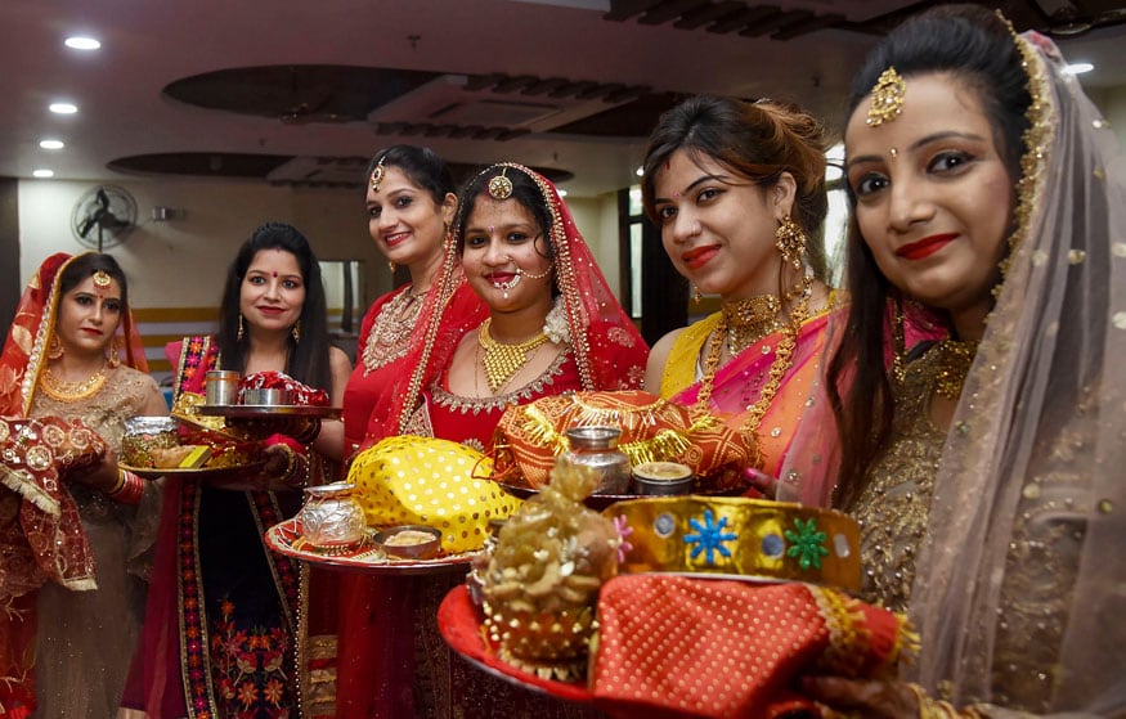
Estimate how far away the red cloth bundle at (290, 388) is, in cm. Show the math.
Opposite edges: (239, 391), (328, 394)
Physical size ≈ 24.9 cm
Size in pixels = √((328 − 239)² + (394 − 391)²) = 89 px
Focal length ≈ 990 px
Distance = focal length × physical size / size in pixels = 990 × 24.9 / 89 = 277.0 cm
